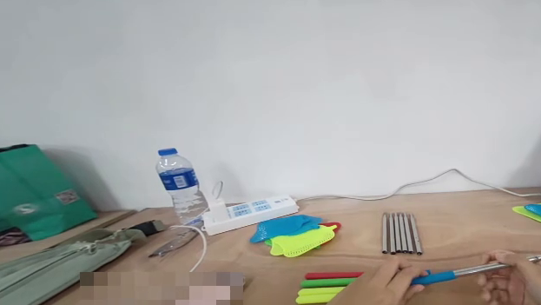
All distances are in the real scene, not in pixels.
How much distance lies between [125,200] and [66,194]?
0.114 metres

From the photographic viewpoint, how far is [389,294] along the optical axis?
0.252 meters

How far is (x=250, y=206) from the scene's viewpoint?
2.381ft

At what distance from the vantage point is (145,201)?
977 mm

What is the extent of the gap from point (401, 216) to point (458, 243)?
153 millimetres

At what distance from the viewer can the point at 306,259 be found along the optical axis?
1.544 ft

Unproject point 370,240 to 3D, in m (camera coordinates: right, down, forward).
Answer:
(0.173, 0.214, 0.475)

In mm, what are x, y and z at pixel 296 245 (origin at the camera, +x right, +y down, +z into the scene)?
(45, 220, 508)

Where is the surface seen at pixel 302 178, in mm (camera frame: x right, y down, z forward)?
(83, 91, 767)

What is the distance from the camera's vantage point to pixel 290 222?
0.623 m

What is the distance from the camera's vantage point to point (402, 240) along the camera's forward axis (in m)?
0.443

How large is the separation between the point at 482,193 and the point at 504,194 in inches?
2.10

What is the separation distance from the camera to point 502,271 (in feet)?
0.835

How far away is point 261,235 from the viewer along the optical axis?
59.9cm

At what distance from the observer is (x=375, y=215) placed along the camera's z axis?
575mm

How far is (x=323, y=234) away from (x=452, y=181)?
373 mm

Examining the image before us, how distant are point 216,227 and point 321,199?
0.248 m
